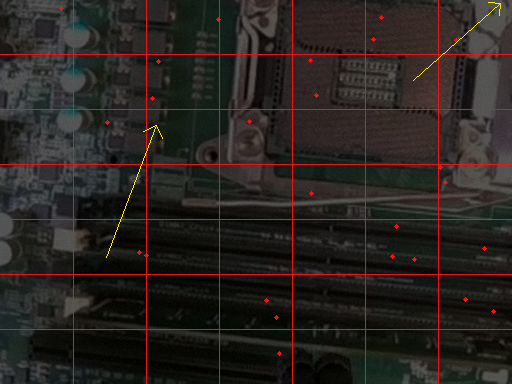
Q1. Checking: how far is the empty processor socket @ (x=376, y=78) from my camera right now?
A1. 20.2cm

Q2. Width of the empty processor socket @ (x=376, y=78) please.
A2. 5.7cm

